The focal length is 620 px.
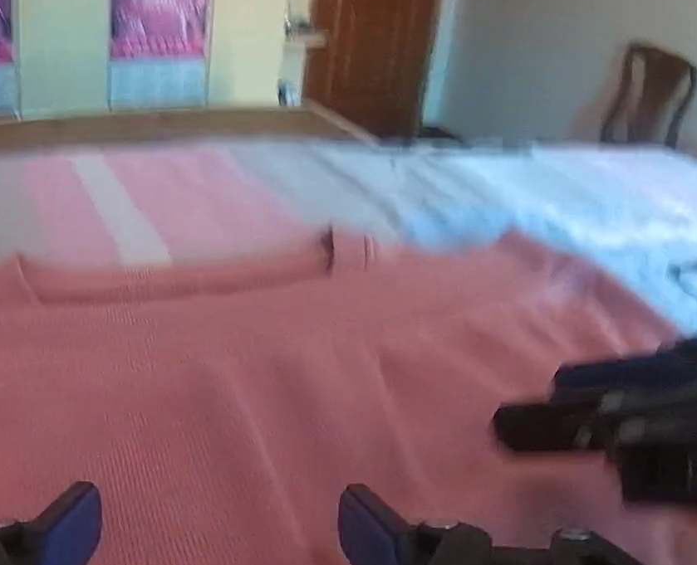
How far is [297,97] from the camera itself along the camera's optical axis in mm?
2932

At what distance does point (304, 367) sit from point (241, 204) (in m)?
0.157

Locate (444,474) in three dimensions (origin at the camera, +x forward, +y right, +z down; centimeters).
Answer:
(21.1, 3.6, 6.7)

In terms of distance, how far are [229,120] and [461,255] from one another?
1.595 meters

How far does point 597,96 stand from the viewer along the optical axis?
8.542 feet

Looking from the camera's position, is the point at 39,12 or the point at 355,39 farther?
the point at 355,39

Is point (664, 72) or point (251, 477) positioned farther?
point (664, 72)

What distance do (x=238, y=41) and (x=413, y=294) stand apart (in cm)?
230.7

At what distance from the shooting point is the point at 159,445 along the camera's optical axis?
0.643 feet

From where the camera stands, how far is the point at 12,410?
0.192 m

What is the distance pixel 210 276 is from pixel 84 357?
3.35 inches

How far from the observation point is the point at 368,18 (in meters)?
3.070

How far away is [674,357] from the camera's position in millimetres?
202

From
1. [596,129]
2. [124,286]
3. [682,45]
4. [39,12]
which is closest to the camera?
[124,286]

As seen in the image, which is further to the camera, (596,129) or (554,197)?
(596,129)

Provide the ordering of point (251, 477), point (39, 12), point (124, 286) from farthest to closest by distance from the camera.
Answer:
1. point (39, 12)
2. point (124, 286)
3. point (251, 477)

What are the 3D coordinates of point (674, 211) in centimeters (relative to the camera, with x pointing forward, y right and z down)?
(57.1, 33.8, -8.0)

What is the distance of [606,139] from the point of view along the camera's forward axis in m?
2.540

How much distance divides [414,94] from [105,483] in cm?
351.8

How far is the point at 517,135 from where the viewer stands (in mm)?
3071

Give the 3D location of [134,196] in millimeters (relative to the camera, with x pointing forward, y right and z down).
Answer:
(361, -129, -55)

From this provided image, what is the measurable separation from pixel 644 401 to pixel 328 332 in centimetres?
14.0

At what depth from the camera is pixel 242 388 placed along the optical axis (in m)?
0.230
